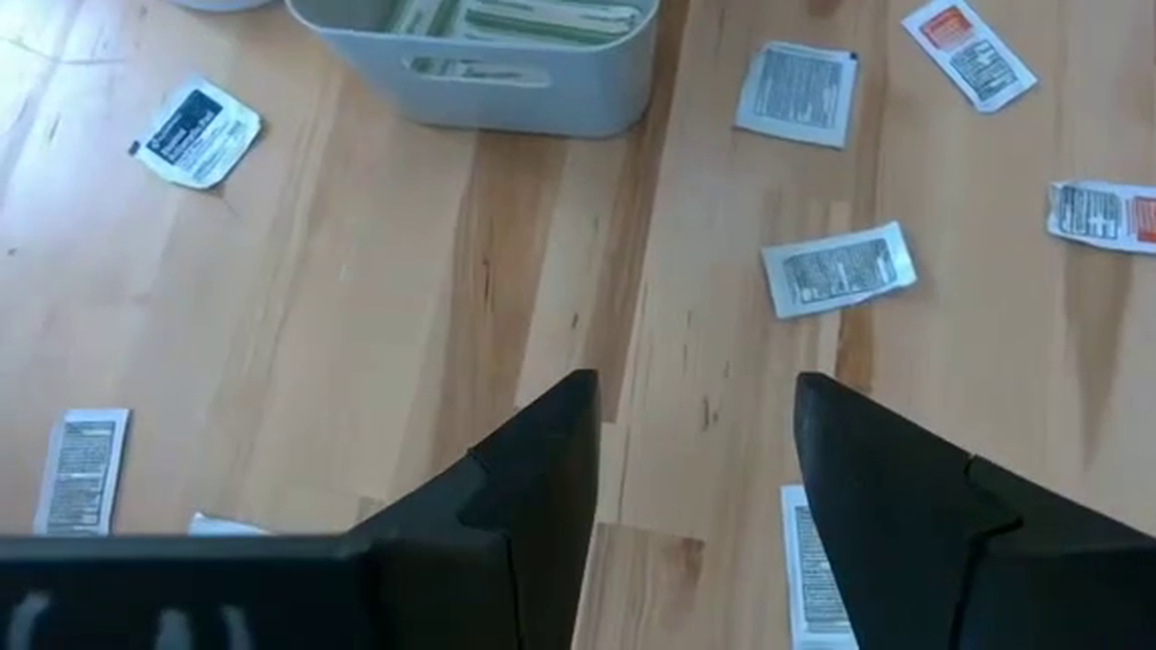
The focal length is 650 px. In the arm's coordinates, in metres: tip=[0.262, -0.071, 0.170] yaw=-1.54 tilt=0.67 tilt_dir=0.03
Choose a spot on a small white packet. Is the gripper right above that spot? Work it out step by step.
Small white packet: at (984, 67)
Going straight down, the gripper lands at: (673, 469)
Error right in the picture ≈ 0.148 m
Error up in the picture ≈ 0.181 m
Picture right, in the arm's axes = (cos(yaw), sin(yaw)) = (cos(-1.54), sin(-1.54)) = (0.031, -1.000)
Picture up, in the arm's axes = (-sin(yaw), cos(yaw)) = (1.000, 0.031)
Move = error right × picture right + error up × picture up = 0.148 × (0.031, -1.000) + 0.181 × (1.000, 0.031) = (0.186, -0.142) m
New position = tip + move = (0.262, -0.071) + (0.186, -0.142) = (0.448, -0.213) m
Distance to move = √(0.186² + (-0.142)²) = 0.234 m
Lined up (within 0.02 m)? 0.234 ≥ 0.02, so no
